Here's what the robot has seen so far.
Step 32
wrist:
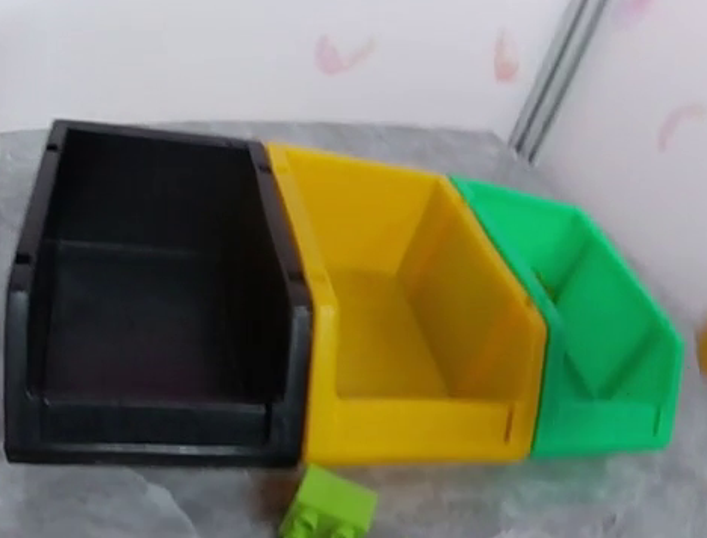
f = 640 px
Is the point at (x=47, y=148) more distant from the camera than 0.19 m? yes
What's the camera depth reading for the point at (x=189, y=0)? 0.453 m
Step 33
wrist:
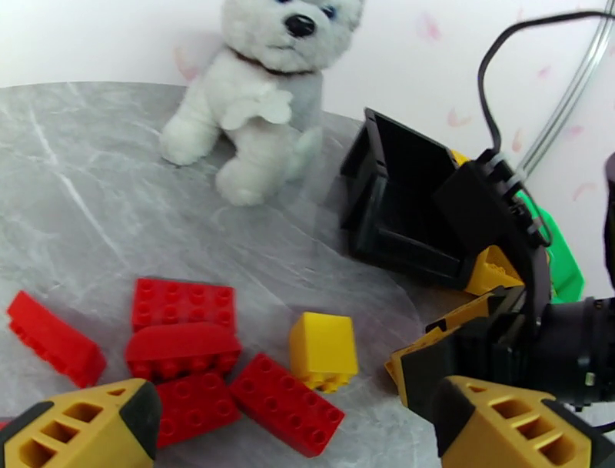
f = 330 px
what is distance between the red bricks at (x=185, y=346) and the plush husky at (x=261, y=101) 0.172 m
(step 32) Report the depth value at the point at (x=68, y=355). 0.284 m
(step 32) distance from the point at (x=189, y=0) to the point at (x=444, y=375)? 0.338 m
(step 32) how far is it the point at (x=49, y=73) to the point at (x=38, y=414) 0.314 m
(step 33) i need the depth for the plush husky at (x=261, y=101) 0.219 m
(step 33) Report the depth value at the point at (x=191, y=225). 0.246 m
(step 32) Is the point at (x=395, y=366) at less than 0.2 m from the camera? no
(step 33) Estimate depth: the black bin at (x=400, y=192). 0.385 m
